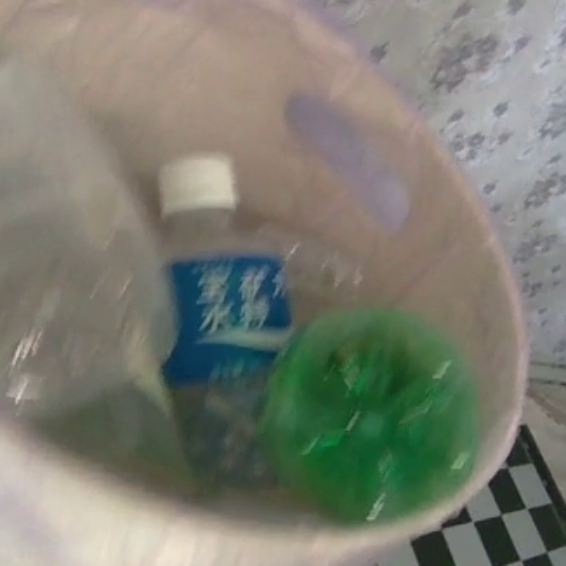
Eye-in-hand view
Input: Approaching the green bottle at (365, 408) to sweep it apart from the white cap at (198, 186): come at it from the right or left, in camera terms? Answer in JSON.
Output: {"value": "left"}
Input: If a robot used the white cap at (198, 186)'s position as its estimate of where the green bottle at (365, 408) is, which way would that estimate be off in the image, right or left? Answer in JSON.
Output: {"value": "left"}
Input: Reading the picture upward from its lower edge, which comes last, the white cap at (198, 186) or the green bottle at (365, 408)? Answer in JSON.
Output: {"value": "the white cap"}
